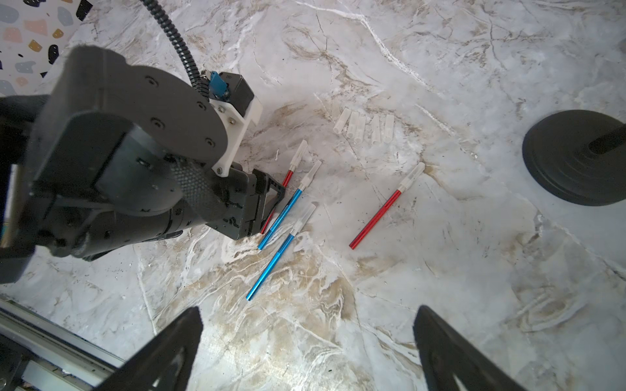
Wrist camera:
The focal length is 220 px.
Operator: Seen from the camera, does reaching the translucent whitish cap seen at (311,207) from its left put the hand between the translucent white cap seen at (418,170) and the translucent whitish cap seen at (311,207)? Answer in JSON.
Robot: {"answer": "no"}
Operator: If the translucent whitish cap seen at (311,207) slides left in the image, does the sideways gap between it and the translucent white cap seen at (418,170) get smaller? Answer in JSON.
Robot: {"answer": "no"}
